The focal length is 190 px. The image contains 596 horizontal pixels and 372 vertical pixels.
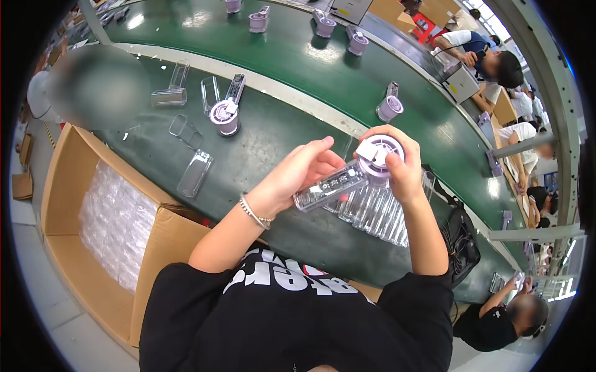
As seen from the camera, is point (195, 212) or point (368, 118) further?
point (368, 118)

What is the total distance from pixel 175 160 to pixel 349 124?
1.378ft

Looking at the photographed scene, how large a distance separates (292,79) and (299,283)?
0.459m

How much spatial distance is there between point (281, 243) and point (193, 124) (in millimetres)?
329

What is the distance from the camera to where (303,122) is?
412mm

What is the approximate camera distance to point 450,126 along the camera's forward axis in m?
0.536

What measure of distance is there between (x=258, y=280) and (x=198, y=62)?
569 millimetres

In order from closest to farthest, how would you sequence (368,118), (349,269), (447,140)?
(349,269)
(368,118)
(447,140)

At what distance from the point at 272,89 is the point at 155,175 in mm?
339

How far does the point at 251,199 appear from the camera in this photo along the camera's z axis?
0.770ft

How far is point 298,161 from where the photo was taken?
8.39 inches

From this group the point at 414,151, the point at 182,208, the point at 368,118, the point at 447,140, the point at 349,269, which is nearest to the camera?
the point at 414,151

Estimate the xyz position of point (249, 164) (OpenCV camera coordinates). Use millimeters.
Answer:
(-107, -46, 384)

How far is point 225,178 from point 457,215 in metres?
0.672

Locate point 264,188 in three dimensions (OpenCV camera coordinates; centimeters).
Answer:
(-4.5, 0.2, 23.1)

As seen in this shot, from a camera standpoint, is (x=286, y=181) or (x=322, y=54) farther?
(x=322, y=54)

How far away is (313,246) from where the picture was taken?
389mm

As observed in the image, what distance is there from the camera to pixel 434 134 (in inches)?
20.02

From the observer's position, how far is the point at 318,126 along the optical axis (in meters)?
0.419

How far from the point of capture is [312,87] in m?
0.443

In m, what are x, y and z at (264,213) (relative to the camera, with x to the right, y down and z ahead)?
(-0.049, 0.035, 0.243)

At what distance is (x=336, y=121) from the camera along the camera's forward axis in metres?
0.430
